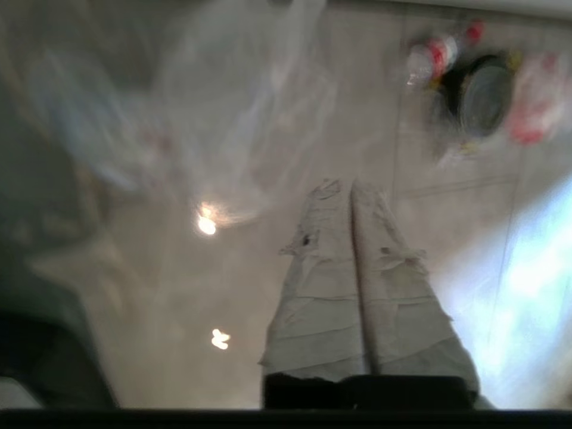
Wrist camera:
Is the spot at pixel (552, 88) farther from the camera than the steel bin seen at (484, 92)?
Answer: yes
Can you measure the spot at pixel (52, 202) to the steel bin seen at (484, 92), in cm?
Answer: 79.9 cm
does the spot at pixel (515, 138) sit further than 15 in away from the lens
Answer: yes
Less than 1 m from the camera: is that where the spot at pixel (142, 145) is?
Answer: yes
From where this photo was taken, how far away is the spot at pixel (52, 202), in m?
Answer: 0.585 m
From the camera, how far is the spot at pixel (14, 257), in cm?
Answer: 58.5 cm
